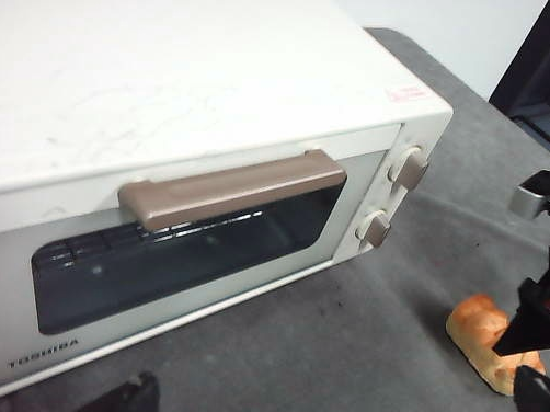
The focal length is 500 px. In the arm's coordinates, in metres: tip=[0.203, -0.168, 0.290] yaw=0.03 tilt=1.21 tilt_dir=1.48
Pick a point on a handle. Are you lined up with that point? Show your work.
Handle: at (168, 203)
Going straight down, the gripper lands: below the image
Gap right in the image: about -0.068 m
Gap up in the image: about 0.130 m
Image right, in the arm's axes = (cos(yaw), sin(yaw)) = (cos(0.03), sin(0.03)) = (1.000, 0.030)
Image up, in the arm's axes = (-sin(yaw), cos(yaw)) = (-0.030, 1.000)
Move = gap right * image right + gap up * image up = -0.068 * (1.000, 0.030) + 0.130 * (-0.030, 1.000) = (-0.072, 0.128) m
Goal = tip + move = (0.203, -0.168) + (-0.072, 0.128) = (0.131, -0.040) m
Distance to move = sqrt((-0.072)^2 + 0.128^2) = 0.147 m
Lined up (within 0.02 m)? 0.147 >= 0.02, so no
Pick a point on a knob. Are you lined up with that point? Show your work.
Knob: at (375, 227)
Going straight down, the gripper lands: below the image
Gap right in the image: about 0.089 m
Gap up in the image: about 0.297 m
Image right, in the arm's axes = (cos(yaw), sin(yaw)) = (cos(0.03), sin(0.03)) = (1.000, 0.030)
Image up, in the arm's axes = (-sin(yaw), cos(yaw)) = (-0.030, 1.000)
Move = gap right * image right + gap up * image up = 0.089 * (1.000, 0.030) + 0.297 * (-0.030, 1.000) = (0.080, 0.300) m
Goal = tip + move = (0.203, -0.168) + (0.080, 0.300) = (0.283, 0.132) m
Distance to move = sqrt(0.080^2 + 0.300^2) = 0.310 m
Lined up (within 0.02 m)? 0.310 >= 0.02, so no
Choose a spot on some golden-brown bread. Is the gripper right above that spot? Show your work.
Golden-brown bread: at (477, 322)
Going straight down, the gripper lands: below the image
Gap right in the image: about 0.216 m
Gap up in the image: about 0.260 m
Image right, in the arm's axes = (cos(yaw), sin(yaw)) = (cos(0.03), sin(0.03)) = (1.000, 0.030)
Image up, in the arm's axes = (-sin(yaw), cos(yaw)) = (-0.030, 1.000)
Move = gap right * image right + gap up * image up = 0.216 * (1.000, 0.030) + 0.260 * (-0.030, 1.000) = (0.208, 0.266) m
Goal = tip + move = (0.203, -0.168) + (0.208, 0.266) = (0.411, 0.098) m
Distance to move = sqrt(0.208^2 + 0.266^2) = 0.338 m
Lined up (within 0.02 m)? 0.338 >= 0.02, so no
